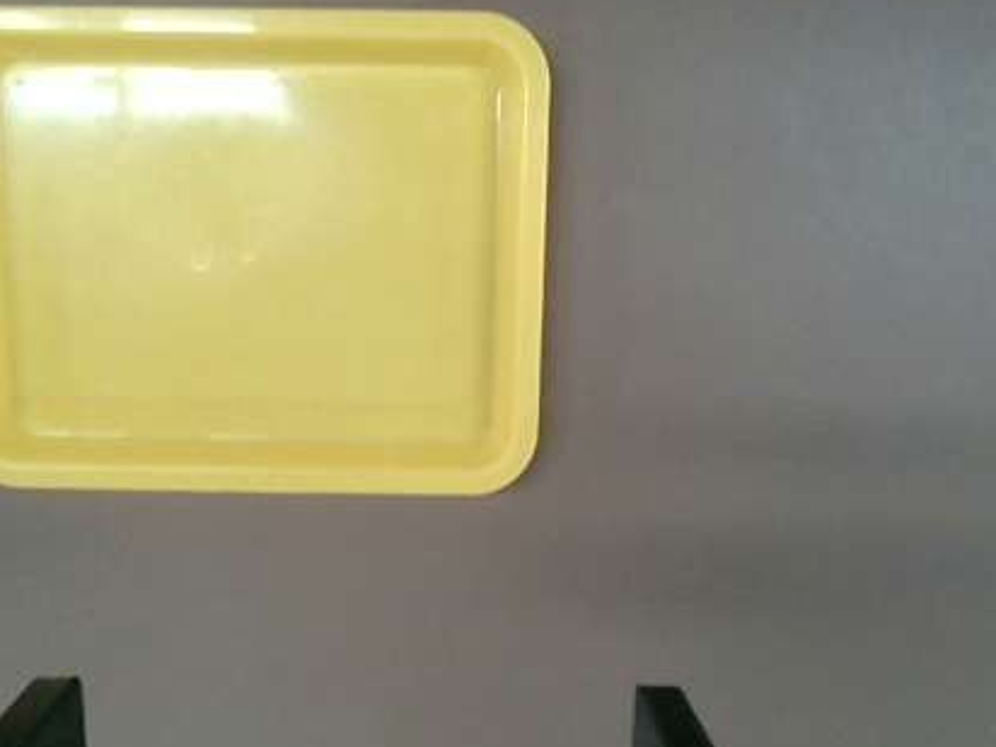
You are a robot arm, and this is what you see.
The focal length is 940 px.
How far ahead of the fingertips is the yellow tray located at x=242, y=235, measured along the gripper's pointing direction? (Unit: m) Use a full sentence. Only counting the approach direction, the yellow tray located at x=242, y=235 is forward of the fingertip plane by 0.391 metres.
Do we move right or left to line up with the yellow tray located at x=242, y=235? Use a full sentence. In this image, the yellow tray located at x=242, y=235 sits on the gripper's left.
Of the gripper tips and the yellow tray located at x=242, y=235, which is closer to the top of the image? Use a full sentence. The yellow tray located at x=242, y=235 is closer to the top edge than the gripper tips.
